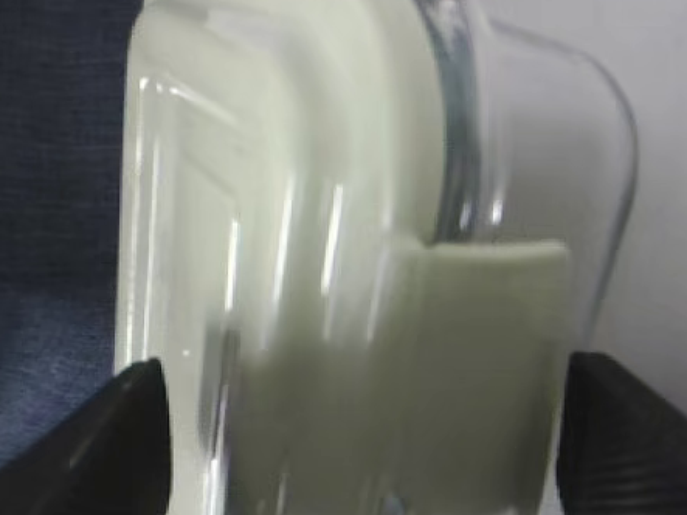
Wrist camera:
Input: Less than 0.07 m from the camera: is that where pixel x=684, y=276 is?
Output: Nope.
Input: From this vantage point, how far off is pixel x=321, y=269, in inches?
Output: 3.7 in.
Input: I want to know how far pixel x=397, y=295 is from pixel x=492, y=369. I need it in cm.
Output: 1.8 cm.
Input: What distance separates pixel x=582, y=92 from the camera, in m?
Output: 0.145 m.
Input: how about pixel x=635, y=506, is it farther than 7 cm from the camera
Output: Yep.
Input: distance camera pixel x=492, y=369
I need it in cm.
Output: 9.6 cm.
